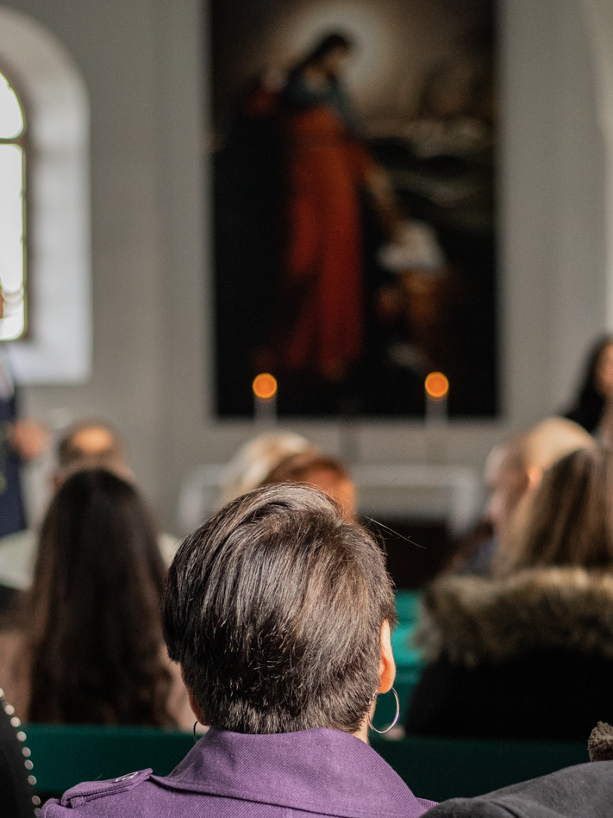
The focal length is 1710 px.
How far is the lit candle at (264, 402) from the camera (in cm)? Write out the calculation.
Edge pixels: (264, 372), (264, 425)
True span ≈ 35.1 cm
Apparent span = 425 - 372 = 53 px
Depth = focal length × true span / apparent span = 1710 × 35.1 / 53 = 1132.5 cm
